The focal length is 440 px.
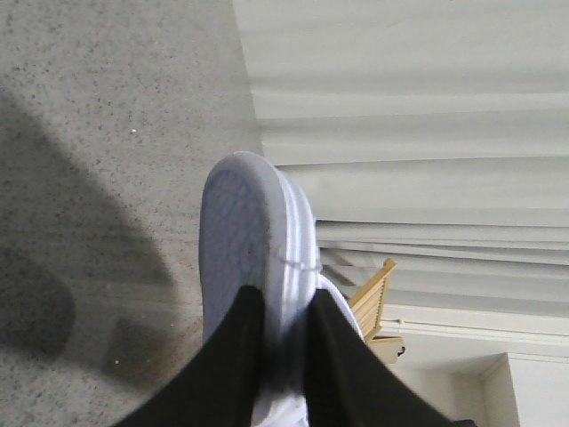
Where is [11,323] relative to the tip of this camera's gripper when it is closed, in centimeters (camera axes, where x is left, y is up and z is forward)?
(12.8, -2.7, 9.1)

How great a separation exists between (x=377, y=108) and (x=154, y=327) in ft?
1.580

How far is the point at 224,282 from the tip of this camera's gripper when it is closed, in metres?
0.050

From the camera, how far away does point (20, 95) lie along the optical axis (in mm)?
207

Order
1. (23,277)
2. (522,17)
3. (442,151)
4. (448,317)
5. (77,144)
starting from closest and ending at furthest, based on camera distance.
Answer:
(23,277) < (77,144) < (522,17) < (442,151) < (448,317)

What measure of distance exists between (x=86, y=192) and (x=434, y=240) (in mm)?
865

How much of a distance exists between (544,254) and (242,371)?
3.626 feet

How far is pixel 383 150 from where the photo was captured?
0.767 meters

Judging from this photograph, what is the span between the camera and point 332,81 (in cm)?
66.4

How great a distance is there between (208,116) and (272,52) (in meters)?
0.217

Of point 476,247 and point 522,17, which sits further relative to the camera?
point 476,247

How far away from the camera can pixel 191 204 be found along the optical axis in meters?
0.437

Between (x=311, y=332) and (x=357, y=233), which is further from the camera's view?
(x=357, y=233)

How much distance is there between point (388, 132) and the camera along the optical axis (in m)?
0.738

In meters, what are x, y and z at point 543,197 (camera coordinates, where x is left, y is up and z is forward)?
(-0.477, -0.002, 0.816)

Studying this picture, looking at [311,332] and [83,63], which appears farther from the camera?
[83,63]

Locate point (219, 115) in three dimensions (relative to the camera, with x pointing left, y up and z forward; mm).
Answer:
(77, 95, 514)

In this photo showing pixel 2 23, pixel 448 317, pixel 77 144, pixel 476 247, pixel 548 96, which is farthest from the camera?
pixel 448 317

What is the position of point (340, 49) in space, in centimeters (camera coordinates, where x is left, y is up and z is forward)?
(-8.0, 20.9, 62.7)

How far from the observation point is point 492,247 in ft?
3.292

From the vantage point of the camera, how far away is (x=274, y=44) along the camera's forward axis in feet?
2.072

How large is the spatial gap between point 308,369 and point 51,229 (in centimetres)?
18.5

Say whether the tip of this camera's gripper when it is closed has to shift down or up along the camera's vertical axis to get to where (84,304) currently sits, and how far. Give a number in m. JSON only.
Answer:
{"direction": "down", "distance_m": 0.032}

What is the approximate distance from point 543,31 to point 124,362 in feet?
2.011

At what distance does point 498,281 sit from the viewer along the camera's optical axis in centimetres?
112.1

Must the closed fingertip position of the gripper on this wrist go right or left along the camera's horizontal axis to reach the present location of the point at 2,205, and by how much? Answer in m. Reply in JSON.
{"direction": "left", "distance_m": 0.127}

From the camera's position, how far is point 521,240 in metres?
0.937
